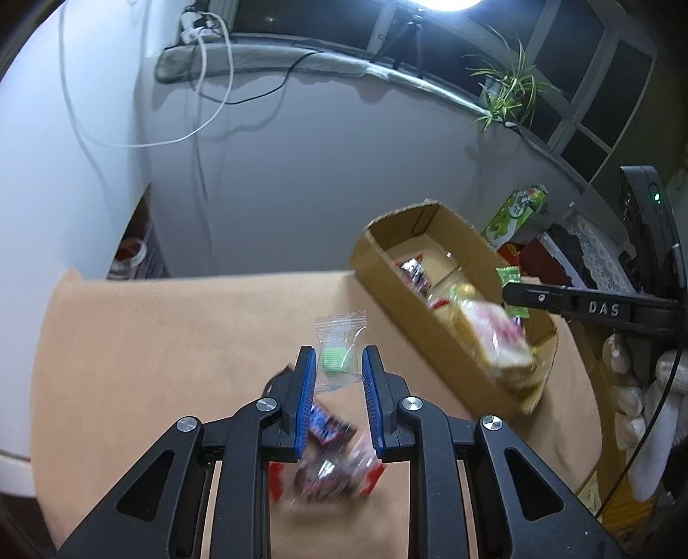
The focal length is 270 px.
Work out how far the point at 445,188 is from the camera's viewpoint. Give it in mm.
~712 mm

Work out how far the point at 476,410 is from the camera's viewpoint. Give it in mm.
~230 mm

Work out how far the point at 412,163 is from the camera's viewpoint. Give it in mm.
~623 mm

